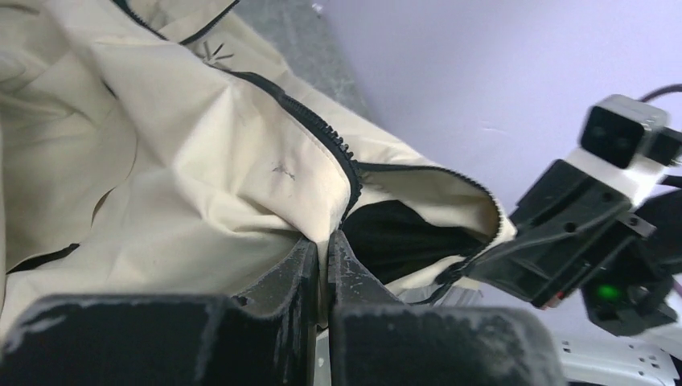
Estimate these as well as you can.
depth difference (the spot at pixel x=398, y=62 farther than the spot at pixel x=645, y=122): 0.554 m
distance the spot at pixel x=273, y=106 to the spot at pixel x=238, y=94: 0.019 m
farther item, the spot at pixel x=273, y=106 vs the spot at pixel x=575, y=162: the spot at pixel x=575, y=162
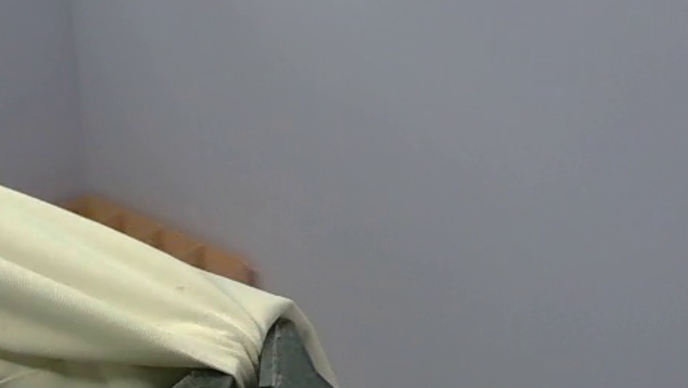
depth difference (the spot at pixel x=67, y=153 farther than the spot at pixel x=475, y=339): 0.227 m
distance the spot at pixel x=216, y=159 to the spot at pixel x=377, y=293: 0.283 m
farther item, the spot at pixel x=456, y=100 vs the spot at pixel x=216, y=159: the spot at pixel x=216, y=159
